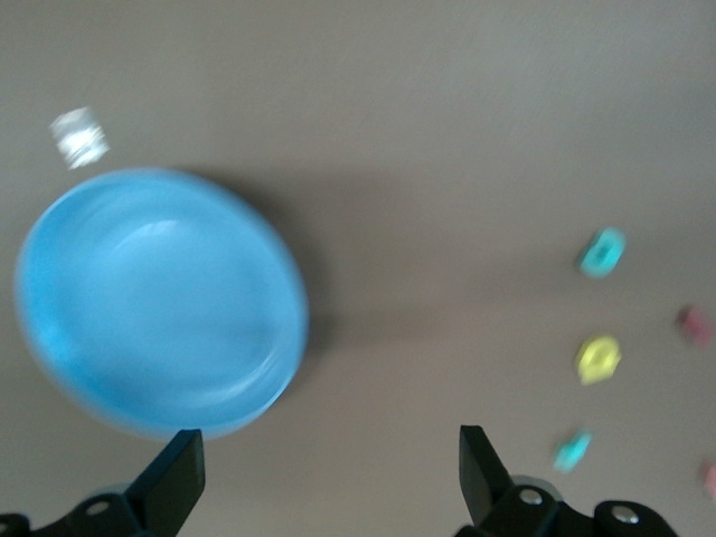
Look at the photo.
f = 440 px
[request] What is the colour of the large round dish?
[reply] Blue
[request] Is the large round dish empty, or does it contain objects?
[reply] It is empty.
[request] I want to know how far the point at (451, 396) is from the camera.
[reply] about 33.7 cm
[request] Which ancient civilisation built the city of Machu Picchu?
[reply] The Inca civilisation
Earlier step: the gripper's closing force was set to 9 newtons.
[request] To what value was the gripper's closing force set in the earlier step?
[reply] 9 newtons
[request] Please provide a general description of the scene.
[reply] A round dish rests on a plain, greyish surface, with a small shiny item just beyond its edge. Several small, colourful objects are scattered on the right side of the view. Dark gripper fingers are visible along the bottom edge.
